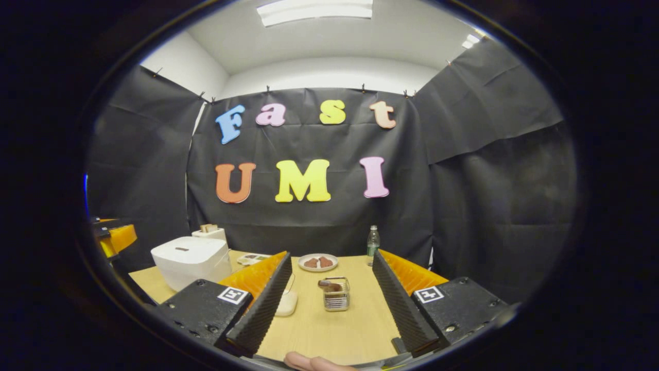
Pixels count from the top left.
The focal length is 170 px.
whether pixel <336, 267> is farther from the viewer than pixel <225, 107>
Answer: no
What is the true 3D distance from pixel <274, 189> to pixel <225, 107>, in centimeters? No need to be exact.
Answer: 93
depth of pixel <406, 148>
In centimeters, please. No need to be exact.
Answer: 108
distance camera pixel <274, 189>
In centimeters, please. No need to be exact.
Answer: 101
